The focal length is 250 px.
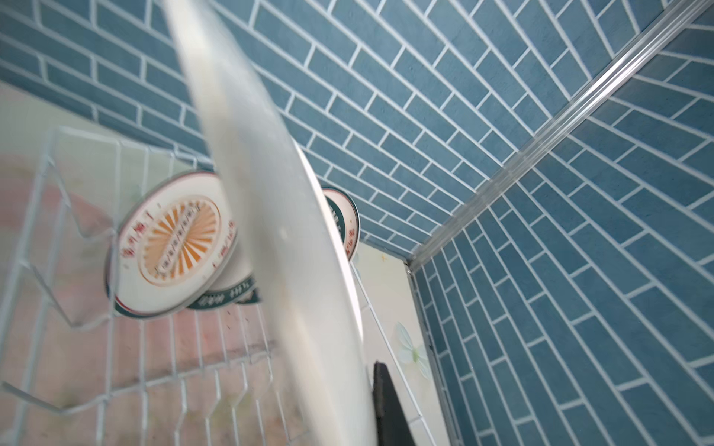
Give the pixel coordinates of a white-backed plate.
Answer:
(270, 212)

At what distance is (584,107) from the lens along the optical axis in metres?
0.509

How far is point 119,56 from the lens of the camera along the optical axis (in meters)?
0.401

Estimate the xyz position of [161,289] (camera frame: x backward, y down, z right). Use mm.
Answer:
(-285, 59, -229)

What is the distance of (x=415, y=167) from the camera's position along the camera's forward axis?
0.586m

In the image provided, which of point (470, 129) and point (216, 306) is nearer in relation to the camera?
point (216, 306)

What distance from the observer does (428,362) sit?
547 millimetres

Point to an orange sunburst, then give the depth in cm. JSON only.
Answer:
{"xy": [174, 247], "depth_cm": 30.9}

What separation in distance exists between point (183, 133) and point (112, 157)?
0.385 feet

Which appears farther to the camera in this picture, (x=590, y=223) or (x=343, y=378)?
(x=590, y=223)

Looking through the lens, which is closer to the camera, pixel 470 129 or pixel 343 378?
pixel 343 378

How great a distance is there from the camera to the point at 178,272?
291 millimetres

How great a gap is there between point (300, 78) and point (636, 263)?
0.612m

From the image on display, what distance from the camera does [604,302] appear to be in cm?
39.8

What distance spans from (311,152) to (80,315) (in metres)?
0.410

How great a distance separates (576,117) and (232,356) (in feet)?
2.443

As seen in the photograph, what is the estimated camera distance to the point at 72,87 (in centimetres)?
42.3

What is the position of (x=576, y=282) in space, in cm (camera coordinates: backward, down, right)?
(-43.8, 7.9, 37.2)

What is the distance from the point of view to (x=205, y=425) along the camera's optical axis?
27.9 cm
